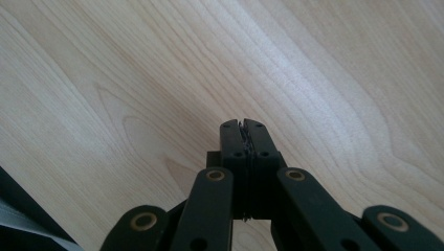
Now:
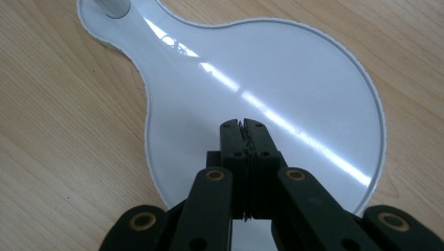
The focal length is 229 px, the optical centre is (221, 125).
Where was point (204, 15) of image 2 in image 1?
out of view
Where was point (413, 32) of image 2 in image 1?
out of view
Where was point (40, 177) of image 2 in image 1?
out of view
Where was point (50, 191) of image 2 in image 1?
out of view
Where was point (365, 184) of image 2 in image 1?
out of view
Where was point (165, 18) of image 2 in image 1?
out of view
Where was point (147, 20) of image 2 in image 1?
out of view
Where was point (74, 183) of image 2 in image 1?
out of view
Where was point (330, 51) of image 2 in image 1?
out of view
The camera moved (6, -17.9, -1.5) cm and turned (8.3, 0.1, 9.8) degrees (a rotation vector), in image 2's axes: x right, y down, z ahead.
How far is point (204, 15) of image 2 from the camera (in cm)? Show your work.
Same point in image 1: out of view, so can't triangulate
Depth ≈ 17.6 cm
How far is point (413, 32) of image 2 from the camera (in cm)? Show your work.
Same point in image 1: out of view, so can't triangulate
Depth ≈ 16.9 cm
